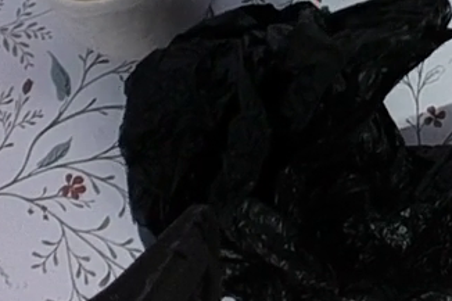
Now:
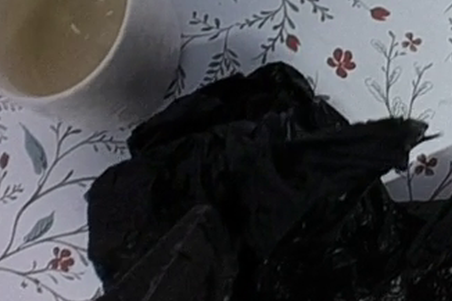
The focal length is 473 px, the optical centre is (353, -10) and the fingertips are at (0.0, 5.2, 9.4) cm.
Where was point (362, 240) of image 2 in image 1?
[375, 170]
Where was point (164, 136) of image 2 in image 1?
[204, 39]
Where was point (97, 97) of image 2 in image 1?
[136, 15]
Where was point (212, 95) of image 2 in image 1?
[249, 14]
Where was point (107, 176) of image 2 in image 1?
[153, 58]
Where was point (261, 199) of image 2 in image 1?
[304, 59]
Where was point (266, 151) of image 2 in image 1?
[311, 18]
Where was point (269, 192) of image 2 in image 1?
[314, 49]
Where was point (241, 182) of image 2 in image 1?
[282, 59]
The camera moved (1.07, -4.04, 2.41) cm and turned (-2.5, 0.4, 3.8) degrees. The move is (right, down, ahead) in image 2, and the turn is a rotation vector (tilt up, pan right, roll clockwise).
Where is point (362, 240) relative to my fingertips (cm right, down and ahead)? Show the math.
In image 1: (375, 170)
Lens distortion: too large to triangulate
Estimated depth ≈ 20.3 cm
Right of the camera ≈ 0.4 cm
Down from the camera ≈ 11.8 cm
From the fingertips = (right, down, depth) − fingertips = (0.4, 11.8, 20.3) − (0.0, 5.2, 9.4) = (0.4, 6.6, 10.9) cm
Between the fingers? no
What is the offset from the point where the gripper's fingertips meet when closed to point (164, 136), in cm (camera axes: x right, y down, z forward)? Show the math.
In image 1: (204, 39)
Lens distortion: too large to triangulate
Estimated depth ≈ 16.7 cm
Right of the camera ≈ -7.3 cm
Down from the camera ≈ 5.6 cm
From the fingertips = (right, down, depth) − fingertips = (-7.3, 5.6, 16.7) − (0.0, 5.2, 9.4) = (-7.3, 0.4, 7.3) cm
Between the fingers? no
